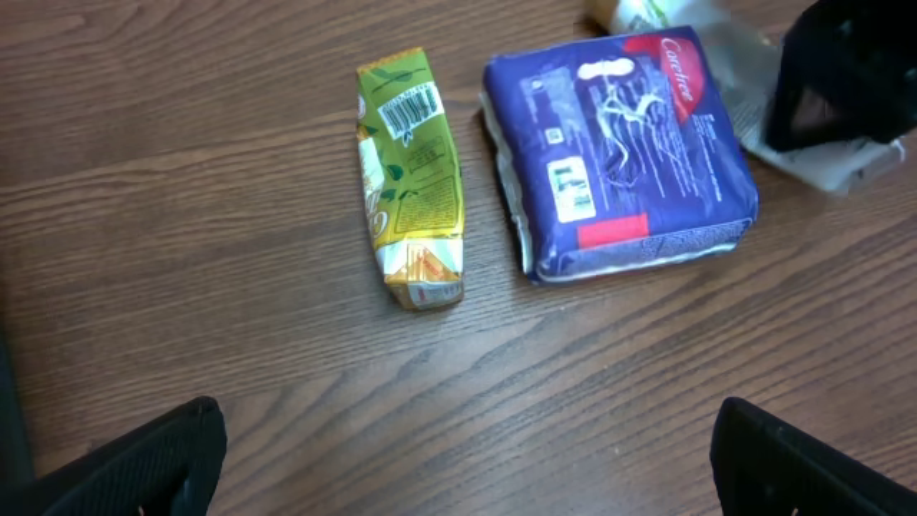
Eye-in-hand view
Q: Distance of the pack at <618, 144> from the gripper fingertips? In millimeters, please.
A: 192mm
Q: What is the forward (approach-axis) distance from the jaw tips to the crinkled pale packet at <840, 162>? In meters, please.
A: 0.20m
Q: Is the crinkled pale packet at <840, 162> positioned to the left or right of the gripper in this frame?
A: Right
